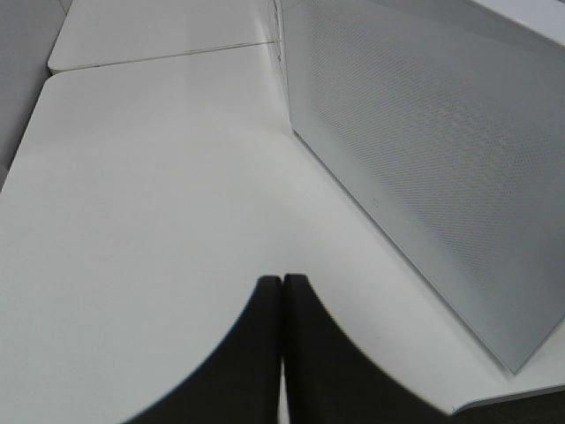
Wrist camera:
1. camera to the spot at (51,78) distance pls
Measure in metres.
0.698 m
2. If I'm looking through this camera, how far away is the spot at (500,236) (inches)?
11.2 in
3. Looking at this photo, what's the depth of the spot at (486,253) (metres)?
0.304 m
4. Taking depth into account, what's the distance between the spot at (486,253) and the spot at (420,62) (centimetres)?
13.8 cm
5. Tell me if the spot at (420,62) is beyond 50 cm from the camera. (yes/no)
no
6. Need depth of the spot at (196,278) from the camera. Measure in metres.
0.423 m
